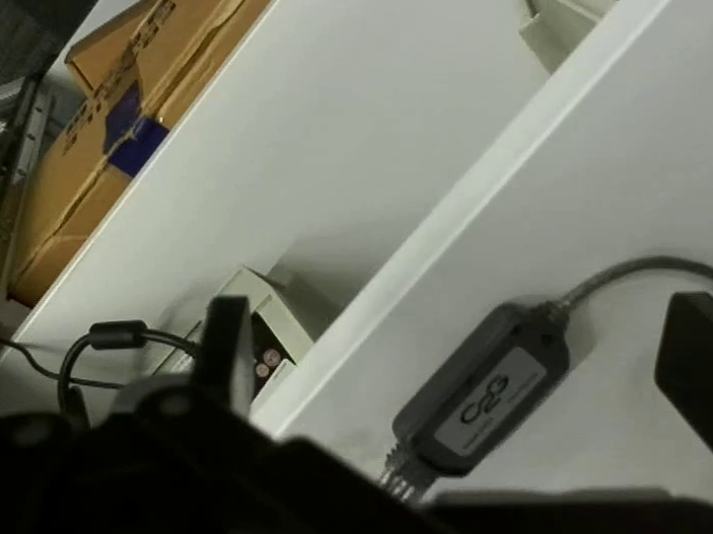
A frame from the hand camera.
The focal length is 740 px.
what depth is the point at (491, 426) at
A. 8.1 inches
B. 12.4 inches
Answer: A.
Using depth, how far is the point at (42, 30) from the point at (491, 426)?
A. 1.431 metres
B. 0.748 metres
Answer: A.
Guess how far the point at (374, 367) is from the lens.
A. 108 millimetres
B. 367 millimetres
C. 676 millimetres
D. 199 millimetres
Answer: D.
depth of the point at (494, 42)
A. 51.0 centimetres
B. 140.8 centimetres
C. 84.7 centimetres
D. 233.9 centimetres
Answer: A.
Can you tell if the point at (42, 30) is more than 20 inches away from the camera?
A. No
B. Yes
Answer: B.
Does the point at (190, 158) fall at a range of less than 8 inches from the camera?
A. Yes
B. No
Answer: B.
